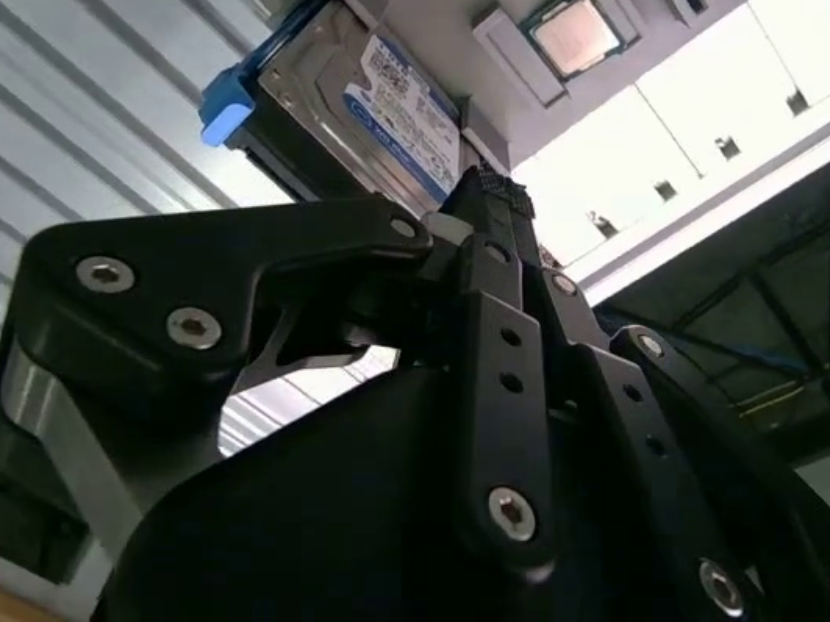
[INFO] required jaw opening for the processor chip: 0.03 meters
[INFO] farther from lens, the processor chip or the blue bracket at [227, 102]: The processor chip
